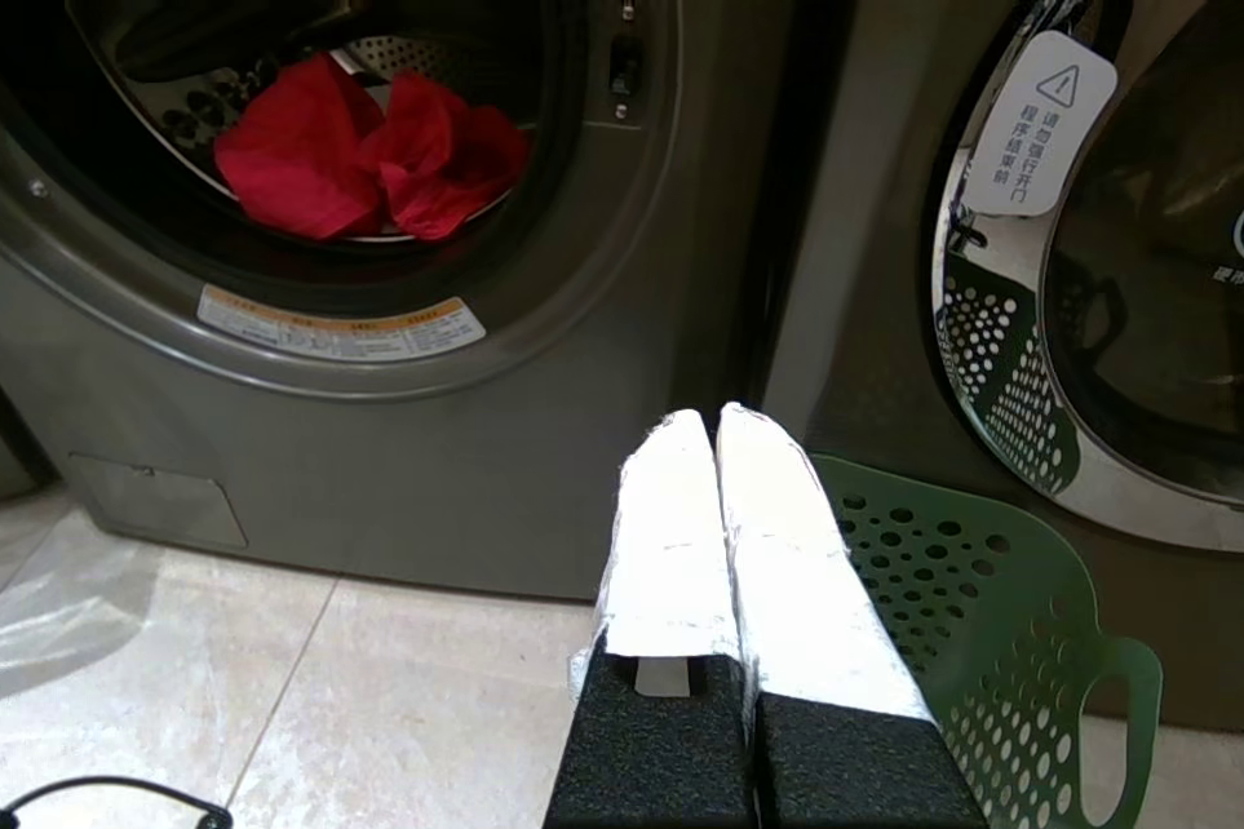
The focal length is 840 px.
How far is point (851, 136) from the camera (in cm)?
49.8
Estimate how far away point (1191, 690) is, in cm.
82.0
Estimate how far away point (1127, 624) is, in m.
0.747
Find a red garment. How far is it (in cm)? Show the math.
Pixel: (305, 189)
Edges: (260, 221), (376, 105)
Size in pixels = √((376 − 260)² + (221 − 105)²) = 164 px
True size ≈ 14.1 cm
Depth = focal length × true size / size in pixels = 840 × 14.1 / 164 = 72.2 cm
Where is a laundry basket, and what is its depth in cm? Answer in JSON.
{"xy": [977, 579], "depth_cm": 70.4}
